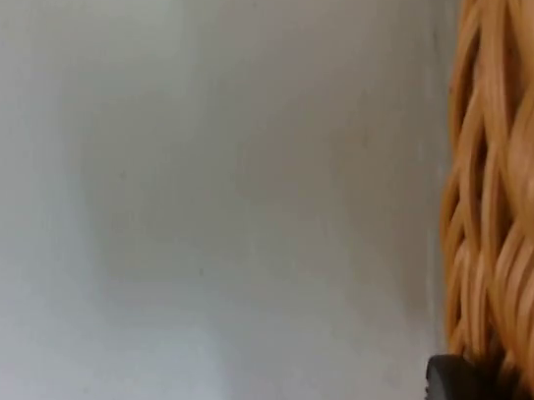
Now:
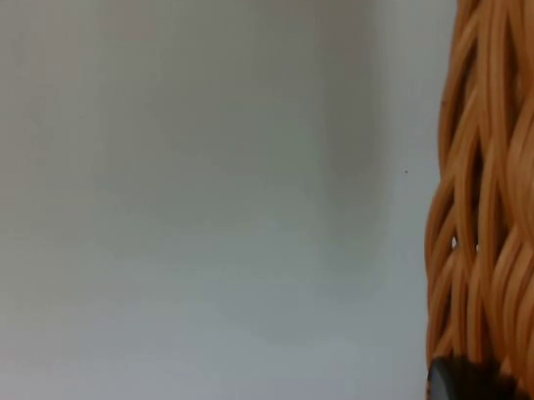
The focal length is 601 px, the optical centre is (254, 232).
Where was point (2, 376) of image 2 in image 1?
out of view
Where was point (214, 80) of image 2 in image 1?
out of view
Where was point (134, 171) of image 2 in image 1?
out of view
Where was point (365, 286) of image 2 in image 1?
out of view
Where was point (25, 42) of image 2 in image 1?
out of view
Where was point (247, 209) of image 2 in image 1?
out of view
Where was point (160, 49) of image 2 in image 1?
out of view
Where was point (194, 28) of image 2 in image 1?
out of view
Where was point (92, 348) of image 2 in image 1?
out of view
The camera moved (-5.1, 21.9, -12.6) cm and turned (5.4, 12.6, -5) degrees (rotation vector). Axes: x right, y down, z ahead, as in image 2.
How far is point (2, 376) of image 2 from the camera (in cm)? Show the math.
Same point in image 1: out of view, so can't triangulate
Depth by eye ≈ 24.5 cm
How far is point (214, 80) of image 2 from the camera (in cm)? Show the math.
Same point in image 1: out of view, so can't triangulate
Depth by eye ≈ 26.2 cm
